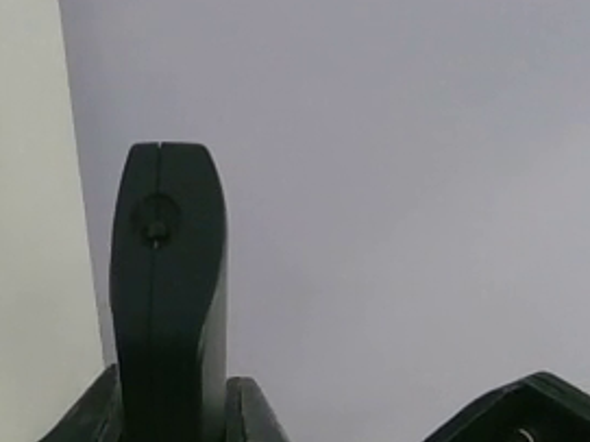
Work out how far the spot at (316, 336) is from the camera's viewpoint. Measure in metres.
0.803 m, roughly.
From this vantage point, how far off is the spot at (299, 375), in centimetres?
80.9 cm from the camera.
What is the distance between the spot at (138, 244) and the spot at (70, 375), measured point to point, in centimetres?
Just about 62.7 cm.
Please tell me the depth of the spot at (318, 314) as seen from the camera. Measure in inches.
About 31.5 in from the camera.
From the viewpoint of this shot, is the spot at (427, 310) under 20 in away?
No.
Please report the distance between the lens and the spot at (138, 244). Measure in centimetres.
Maybe 9.6 cm.
